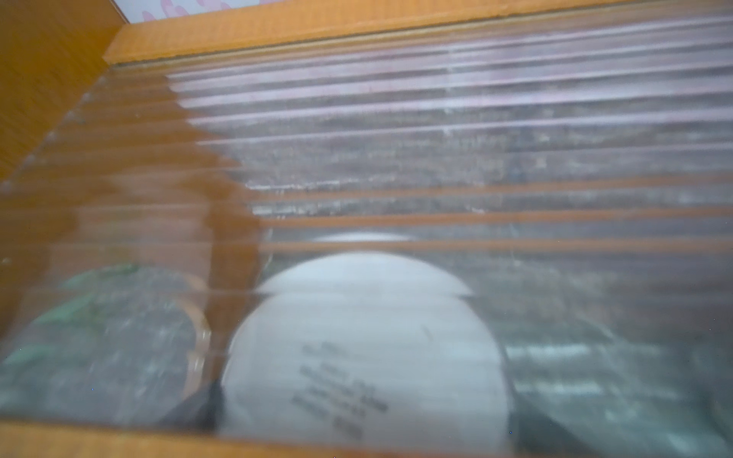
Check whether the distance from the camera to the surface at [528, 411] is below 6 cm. Nope.
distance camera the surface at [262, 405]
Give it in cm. That's 10.2 cm.
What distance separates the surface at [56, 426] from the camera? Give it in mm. 82 mm or so.
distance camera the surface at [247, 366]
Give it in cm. Close to 11.0 cm.
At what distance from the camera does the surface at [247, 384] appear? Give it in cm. Roughly 8.7 cm from the viewpoint.
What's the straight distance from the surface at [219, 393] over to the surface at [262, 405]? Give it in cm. Somewhere around 5.7 cm.
